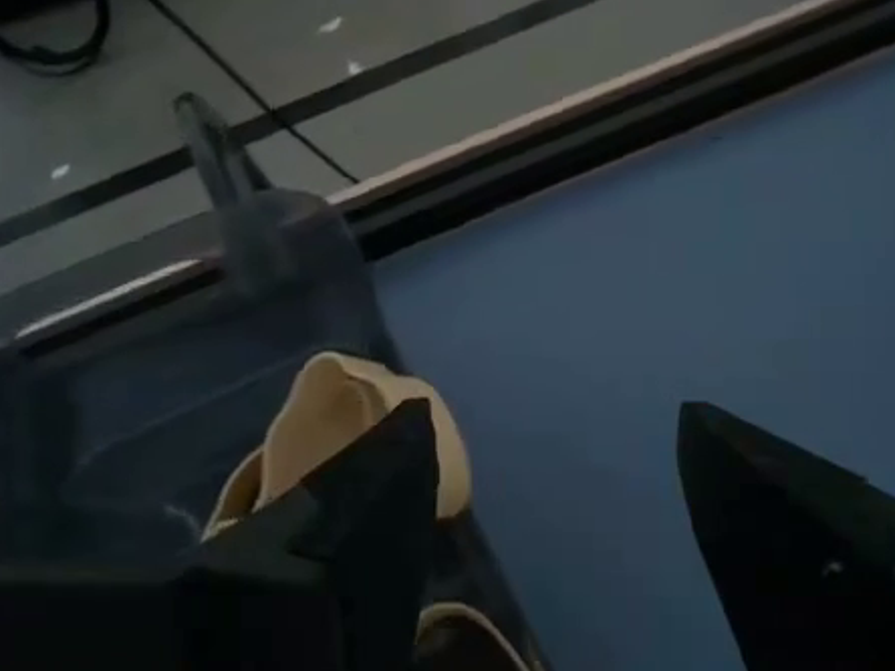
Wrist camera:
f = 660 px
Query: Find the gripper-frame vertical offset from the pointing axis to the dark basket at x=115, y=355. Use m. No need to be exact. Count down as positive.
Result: 0.04
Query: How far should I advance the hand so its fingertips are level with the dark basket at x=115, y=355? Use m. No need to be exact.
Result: 0.13
